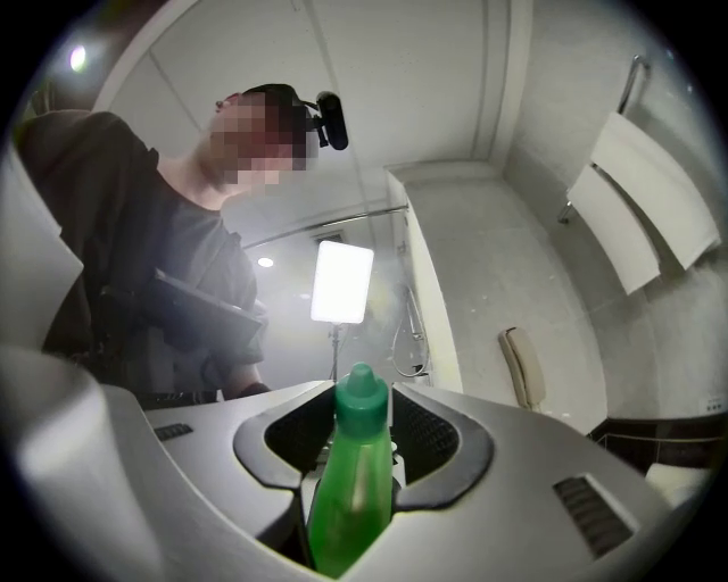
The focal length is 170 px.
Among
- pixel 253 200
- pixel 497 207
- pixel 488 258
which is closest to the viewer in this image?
pixel 488 258

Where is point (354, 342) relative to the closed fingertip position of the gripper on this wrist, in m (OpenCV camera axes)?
(-0.066, 0.259, 0.936)

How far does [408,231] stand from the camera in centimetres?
87.6

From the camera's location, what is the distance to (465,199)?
663 millimetres

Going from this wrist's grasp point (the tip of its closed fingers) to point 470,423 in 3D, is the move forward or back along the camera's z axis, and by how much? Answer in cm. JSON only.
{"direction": "back", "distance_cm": 5.5}

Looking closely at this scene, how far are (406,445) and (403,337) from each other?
0.947m

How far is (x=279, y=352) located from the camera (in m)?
1.341

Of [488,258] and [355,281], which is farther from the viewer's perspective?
[355,281]

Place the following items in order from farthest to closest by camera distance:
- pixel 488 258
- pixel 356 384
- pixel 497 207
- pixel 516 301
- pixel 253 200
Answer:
1. pixel 253 200
2. pixel 497 207
3. pixel 488 258
4. pixel 516 301
5. pixel 356 384

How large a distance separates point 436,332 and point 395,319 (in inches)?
16.89

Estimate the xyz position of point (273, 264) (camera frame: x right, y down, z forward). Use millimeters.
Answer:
(-784, -241, 1345)

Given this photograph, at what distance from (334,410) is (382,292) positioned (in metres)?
1.069

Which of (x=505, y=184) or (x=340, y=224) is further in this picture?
(x=340, y=224)

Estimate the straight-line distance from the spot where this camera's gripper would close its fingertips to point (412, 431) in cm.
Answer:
4.9

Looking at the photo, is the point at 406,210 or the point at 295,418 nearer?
the point at 295,418

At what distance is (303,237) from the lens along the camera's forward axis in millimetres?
1130

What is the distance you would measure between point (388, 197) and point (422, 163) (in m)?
0.268

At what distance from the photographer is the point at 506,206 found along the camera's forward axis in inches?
24.01

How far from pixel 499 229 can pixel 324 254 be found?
0.789 m

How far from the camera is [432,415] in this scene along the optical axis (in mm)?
64

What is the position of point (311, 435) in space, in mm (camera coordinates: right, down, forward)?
(-27, 71, 69)

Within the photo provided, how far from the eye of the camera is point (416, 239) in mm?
735

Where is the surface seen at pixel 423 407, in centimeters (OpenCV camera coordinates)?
(2.7, 5.4, 7.0)

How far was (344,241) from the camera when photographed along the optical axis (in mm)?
1208

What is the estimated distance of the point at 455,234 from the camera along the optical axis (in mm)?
592

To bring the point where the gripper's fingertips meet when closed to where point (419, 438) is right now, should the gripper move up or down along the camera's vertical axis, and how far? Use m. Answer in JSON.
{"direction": "down", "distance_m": 0.023}

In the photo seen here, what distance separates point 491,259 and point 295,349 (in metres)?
1.432
